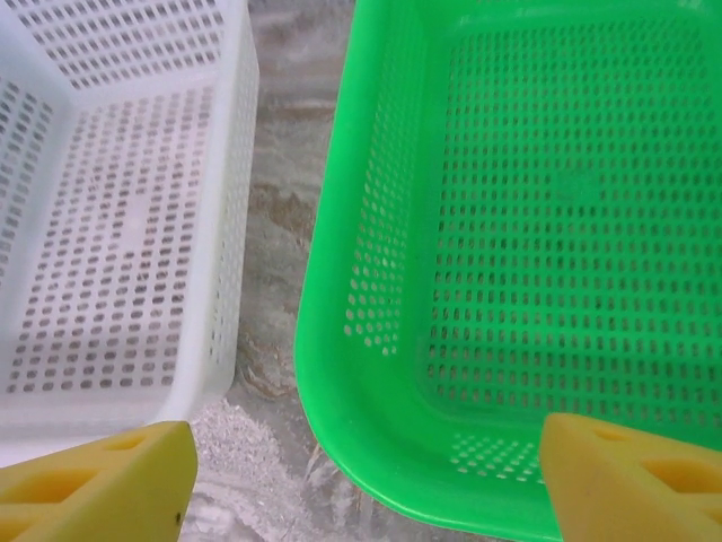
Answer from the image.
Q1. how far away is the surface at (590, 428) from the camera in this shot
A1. 8.2 centimetres

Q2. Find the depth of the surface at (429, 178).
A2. 30.0 centimetres

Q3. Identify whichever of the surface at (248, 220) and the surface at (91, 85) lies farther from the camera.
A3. the surface at (91, 85)

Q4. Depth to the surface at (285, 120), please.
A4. 35.7 centimetres

